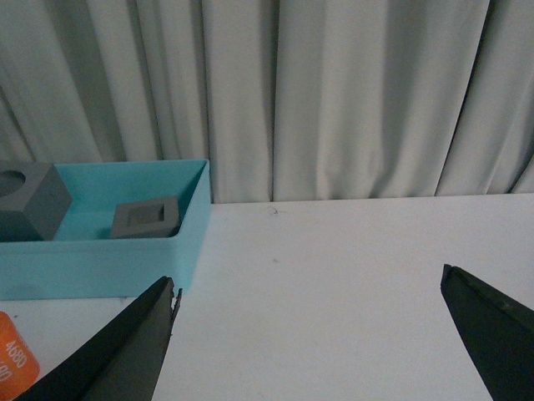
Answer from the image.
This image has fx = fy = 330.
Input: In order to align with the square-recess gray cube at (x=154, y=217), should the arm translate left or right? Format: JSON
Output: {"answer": "left"}
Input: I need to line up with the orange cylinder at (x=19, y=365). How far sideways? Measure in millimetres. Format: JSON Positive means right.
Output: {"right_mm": -256}
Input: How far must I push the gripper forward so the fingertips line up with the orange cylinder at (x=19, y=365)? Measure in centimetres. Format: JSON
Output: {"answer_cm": 12.8}
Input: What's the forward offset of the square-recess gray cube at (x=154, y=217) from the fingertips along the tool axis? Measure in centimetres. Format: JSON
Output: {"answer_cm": 33.0}
